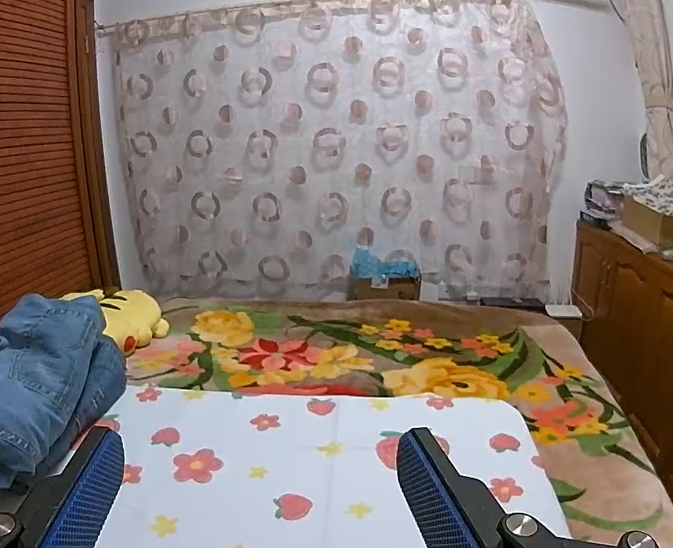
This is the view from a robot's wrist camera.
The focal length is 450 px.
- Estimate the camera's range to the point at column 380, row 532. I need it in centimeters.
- roughly 34.2 cm
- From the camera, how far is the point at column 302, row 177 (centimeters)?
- roughly 219.0 cm
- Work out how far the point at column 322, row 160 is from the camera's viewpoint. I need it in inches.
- roughly 85.4 in
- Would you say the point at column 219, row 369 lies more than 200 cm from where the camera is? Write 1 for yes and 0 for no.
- 0
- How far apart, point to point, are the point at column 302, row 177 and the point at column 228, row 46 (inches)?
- roughly 30.2 in
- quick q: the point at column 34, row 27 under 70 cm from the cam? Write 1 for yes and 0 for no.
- 0
